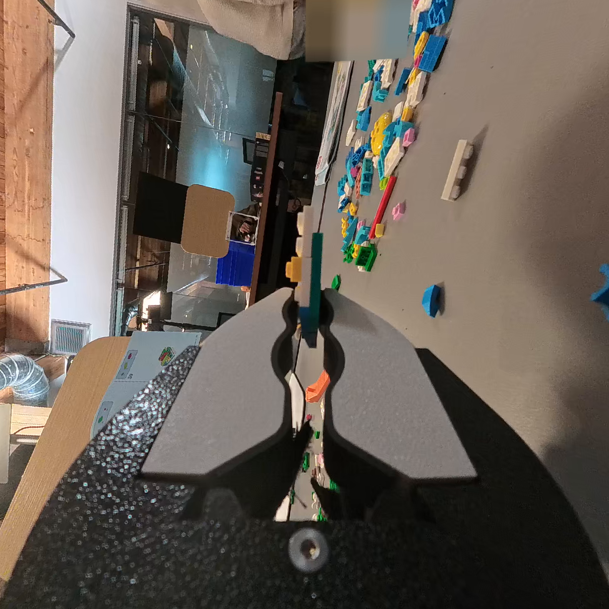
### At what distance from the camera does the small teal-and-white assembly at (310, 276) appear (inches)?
4.3 inches.

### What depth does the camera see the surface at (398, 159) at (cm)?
22.8 centimeters.

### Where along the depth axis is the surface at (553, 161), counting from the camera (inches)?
4.1 inches.

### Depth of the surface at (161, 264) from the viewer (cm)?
414.8 centimeters.

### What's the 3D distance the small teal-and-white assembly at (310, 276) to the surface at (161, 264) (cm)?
443.2 centimeters.

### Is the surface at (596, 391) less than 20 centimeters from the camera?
Yes.

